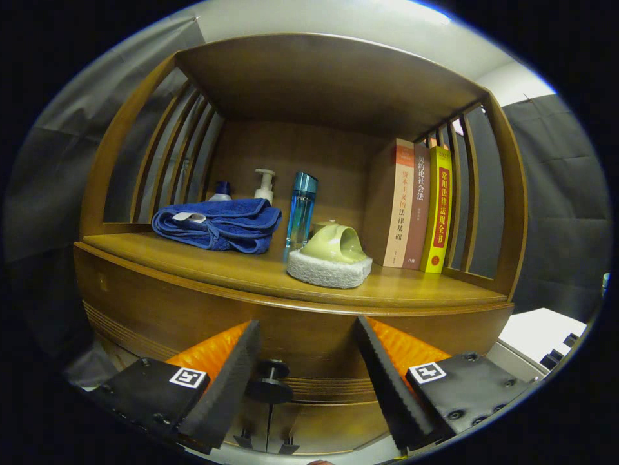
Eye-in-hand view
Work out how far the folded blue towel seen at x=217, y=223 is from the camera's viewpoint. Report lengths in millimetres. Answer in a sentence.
Relative to the camera, the folded blue towel seen at x=217, y=223 sits at a depth of 275 mm.

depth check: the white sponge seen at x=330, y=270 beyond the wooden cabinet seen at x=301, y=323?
yes

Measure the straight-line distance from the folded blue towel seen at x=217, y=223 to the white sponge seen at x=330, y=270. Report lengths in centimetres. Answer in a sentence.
The 3D distance between the folded blue towel seen at x=217, y=223 and the white sponge seen at x=330, y=270 comes to 18.0 cm.

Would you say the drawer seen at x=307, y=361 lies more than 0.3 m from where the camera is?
no

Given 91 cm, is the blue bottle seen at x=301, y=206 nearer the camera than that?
yes

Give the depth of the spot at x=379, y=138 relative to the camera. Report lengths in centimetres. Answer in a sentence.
From the lens, the spot at x=379, y=138 is about 52.7 cm away.

